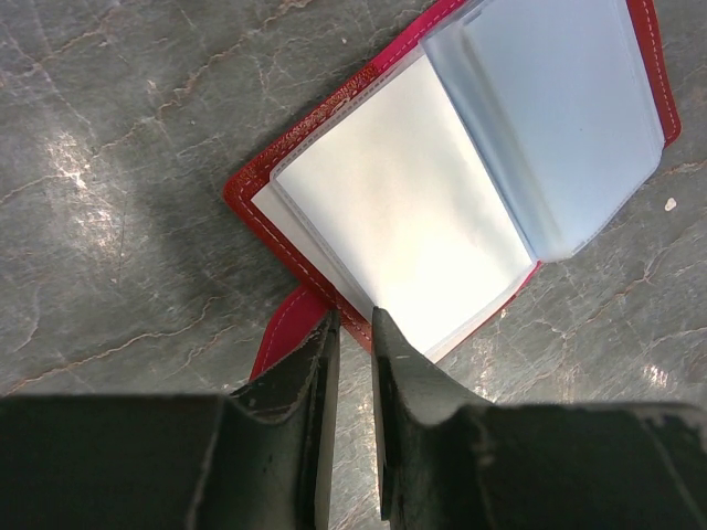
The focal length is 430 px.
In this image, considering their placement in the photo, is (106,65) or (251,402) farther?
(106,65)

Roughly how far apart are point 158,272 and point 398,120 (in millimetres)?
84

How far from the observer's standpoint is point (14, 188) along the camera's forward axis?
0.11 m

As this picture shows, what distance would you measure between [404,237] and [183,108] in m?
0.08

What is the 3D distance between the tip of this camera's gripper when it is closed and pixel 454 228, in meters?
0.05

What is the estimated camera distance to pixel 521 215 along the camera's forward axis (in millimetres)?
156

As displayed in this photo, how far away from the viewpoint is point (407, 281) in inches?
5.85

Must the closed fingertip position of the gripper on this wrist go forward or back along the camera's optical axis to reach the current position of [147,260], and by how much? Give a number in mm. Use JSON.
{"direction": "back", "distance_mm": 24}

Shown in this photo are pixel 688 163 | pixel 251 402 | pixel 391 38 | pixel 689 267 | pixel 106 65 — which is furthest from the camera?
pixel 689 267

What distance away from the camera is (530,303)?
0.19 meters

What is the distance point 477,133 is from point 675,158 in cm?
11.5

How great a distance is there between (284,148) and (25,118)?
0.06 metres

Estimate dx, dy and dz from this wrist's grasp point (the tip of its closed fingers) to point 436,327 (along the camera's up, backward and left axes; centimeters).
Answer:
(-0.3, -1.1, -3.0)

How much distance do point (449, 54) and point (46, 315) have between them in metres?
0.14

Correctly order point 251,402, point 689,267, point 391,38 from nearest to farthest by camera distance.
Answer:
1. point 251,402
2. point 391,38
3. point 689,267

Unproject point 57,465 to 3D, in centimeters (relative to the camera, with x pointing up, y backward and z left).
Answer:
(-1.5, -3.1, 2.2)

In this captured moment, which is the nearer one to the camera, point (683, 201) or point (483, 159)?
point (483, 159)

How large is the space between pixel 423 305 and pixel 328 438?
67 mm

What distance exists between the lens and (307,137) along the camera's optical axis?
12.4cm

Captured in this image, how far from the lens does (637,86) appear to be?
0.15m

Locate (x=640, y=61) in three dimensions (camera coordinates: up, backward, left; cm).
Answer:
(7.3, -15.2, -10.0)

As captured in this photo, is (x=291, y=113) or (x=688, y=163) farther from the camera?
(x=688, y=163)

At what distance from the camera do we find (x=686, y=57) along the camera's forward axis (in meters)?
0.18

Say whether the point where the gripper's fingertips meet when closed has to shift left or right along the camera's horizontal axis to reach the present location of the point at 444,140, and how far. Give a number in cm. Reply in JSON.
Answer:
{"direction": "right", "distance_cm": 2.9}

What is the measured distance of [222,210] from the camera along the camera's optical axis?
5.05 inches

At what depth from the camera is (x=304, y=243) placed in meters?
0.13

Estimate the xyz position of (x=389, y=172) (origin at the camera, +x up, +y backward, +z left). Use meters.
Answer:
(0.029, -0.134, -0.009)
